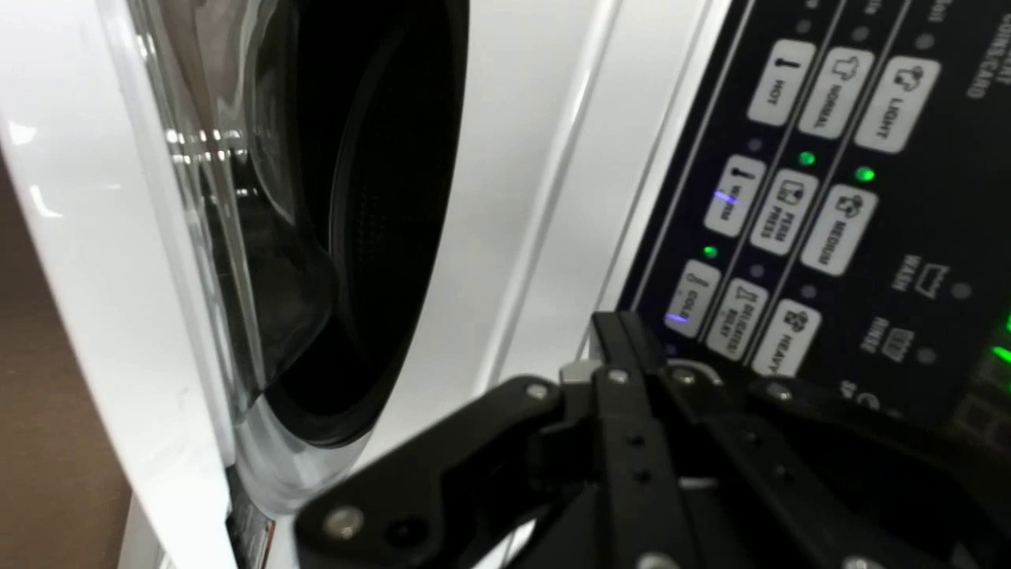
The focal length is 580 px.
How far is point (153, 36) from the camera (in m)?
0.229
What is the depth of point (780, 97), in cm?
16.8
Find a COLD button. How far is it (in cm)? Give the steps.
Position in the image: (693, 298)
Endpoints: (677, 331), (705, 265)
Span in pixels = √((705 − 677)² + (331 − 265)²) = 72 px
True span ≈ 2.3 cm
Depth = focal length × true span ÷ span in pixels = 580 × 2.3 ÷ 72 = 18.5 cm
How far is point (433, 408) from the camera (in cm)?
28.3
